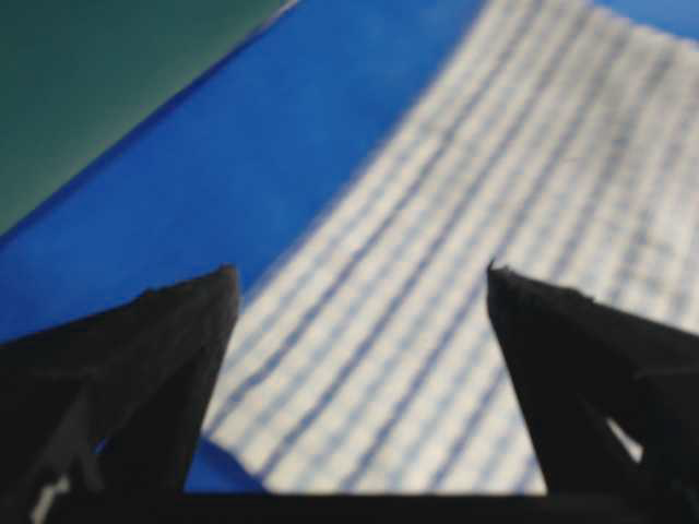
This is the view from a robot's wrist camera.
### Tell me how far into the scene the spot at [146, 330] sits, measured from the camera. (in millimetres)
Approx. 99 mm

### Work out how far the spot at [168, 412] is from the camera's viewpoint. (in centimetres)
Approx. 12.6 cm

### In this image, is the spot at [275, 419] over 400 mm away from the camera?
No

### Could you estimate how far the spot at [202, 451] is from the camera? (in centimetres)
Approx. 27.4 cm

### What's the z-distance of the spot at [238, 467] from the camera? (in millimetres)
Approx. 271 mm

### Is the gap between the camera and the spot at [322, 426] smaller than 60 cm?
Yes

